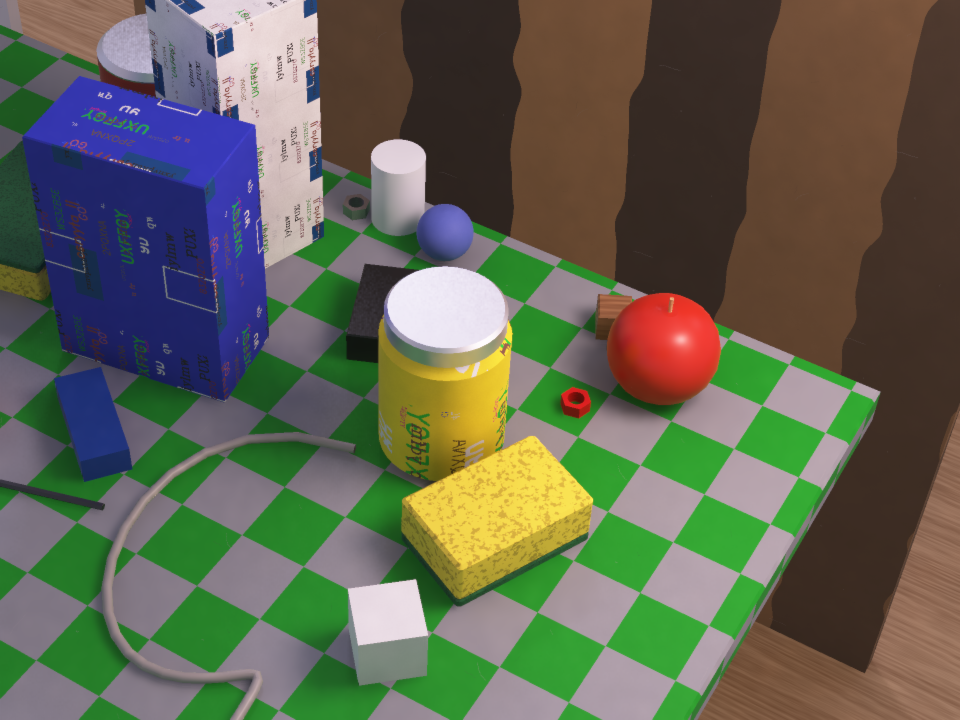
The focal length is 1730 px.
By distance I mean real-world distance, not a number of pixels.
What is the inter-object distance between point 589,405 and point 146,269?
0.27 m

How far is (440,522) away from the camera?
3.051 feet

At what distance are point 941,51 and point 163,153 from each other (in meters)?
0.65

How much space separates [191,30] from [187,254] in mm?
133

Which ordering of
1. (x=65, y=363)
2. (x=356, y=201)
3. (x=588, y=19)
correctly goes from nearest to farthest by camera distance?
(x=65, y=363), (x=356, y=201), (x=588, y=19)

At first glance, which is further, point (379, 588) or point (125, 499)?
point (125, 499)

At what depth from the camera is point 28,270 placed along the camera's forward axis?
106.8cm

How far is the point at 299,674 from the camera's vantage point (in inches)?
35.45

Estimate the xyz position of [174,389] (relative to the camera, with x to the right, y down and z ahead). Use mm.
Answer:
(-184, 18, 1039)

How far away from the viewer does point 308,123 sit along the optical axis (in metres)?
1.06

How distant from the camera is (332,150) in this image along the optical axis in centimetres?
172.3

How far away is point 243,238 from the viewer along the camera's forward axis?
3.232ft

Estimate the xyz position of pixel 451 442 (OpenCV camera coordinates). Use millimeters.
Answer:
(-16, 46, 965)

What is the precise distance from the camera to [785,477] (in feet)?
3.31

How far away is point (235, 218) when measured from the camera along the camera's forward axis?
3.167 ft

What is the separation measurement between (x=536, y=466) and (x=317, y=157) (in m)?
0.26

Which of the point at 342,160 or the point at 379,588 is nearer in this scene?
the point at 379,588
